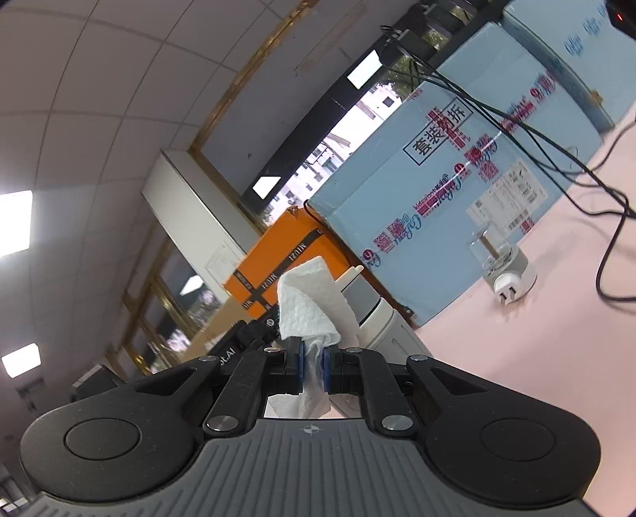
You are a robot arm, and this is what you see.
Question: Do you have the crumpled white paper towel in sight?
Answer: yes

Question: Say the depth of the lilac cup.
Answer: No lilac cup in view, so I can't say.

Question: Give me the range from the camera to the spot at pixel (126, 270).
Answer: 10.6 ft

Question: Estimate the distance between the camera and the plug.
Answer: 0.9 ft

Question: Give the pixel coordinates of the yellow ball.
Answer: No yellow ball in view, so I can't say.

